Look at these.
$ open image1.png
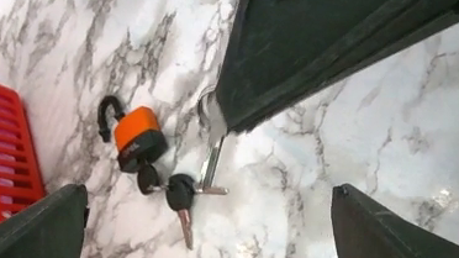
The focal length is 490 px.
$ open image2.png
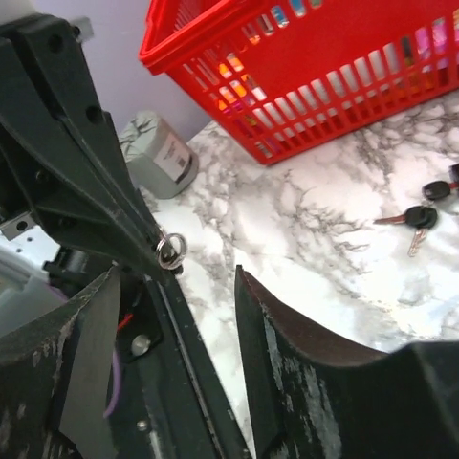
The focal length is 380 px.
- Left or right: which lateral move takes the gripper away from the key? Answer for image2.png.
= left
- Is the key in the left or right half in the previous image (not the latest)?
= left
